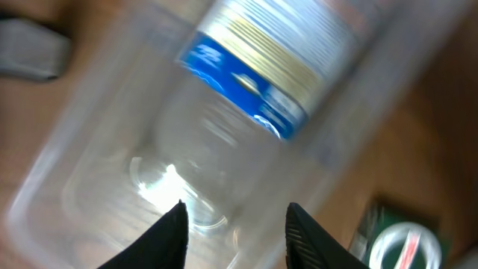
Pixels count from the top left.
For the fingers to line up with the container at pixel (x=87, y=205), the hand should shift 0.145 m to the left.
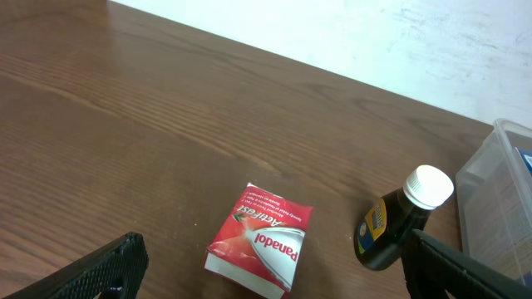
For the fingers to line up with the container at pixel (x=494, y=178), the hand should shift 0.254 m to the right.
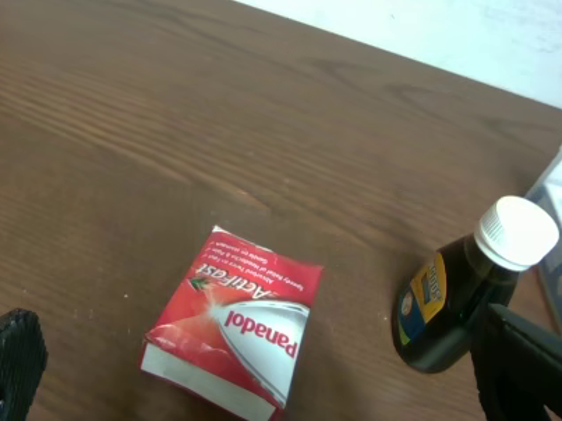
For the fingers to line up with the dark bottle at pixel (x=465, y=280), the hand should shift 0.108 m to the right.
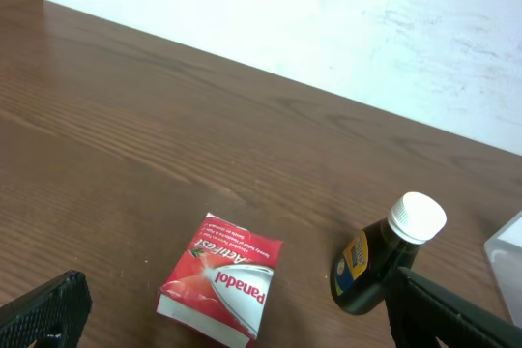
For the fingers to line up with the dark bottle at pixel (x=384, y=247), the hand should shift 0.109 m to the right.
